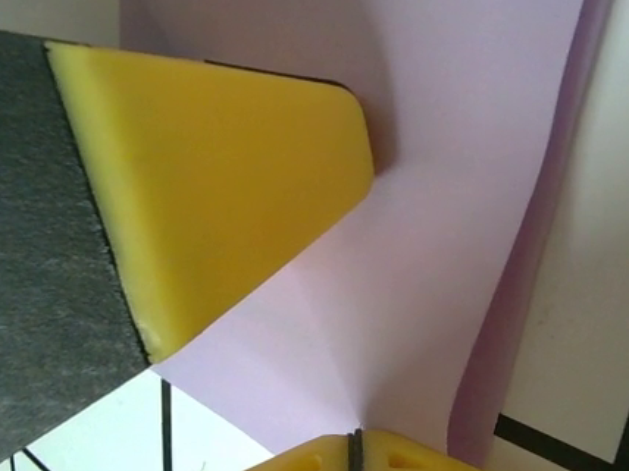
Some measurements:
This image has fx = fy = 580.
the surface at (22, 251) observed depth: 0.062 m
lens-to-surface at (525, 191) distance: 0.077 m
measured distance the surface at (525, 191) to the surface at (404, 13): 0.031 m
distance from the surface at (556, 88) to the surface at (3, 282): 0.068 m
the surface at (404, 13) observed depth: 0.083 m
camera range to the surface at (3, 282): 0.063 m
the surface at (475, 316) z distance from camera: 0.085 m
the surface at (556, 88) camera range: 0.072 m
